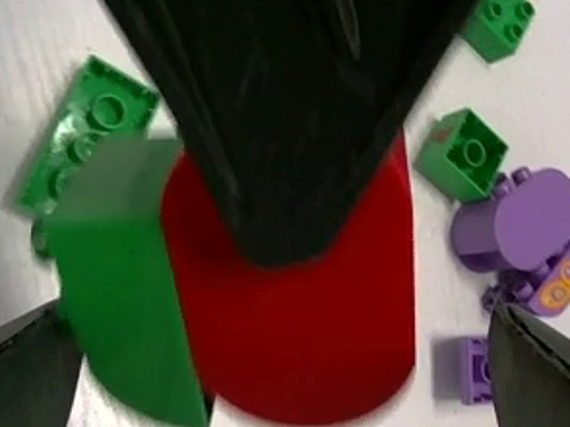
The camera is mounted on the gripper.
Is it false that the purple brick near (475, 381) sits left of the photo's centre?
yes

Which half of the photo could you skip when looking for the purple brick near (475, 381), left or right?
left

